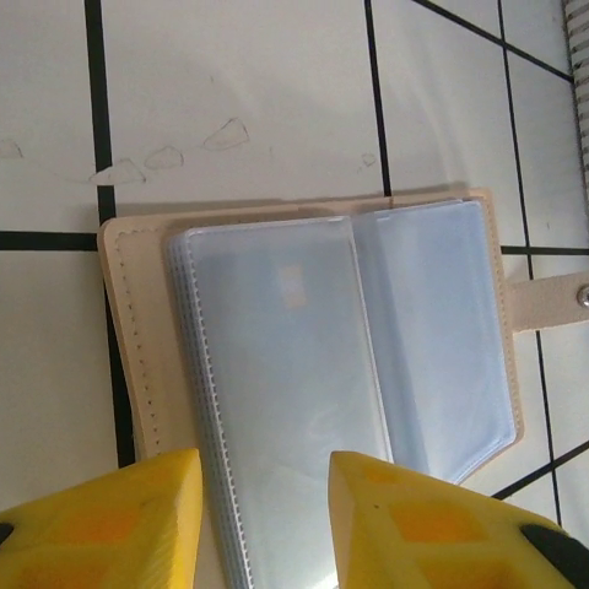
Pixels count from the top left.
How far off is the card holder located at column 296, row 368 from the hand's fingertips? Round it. 3 cm away.
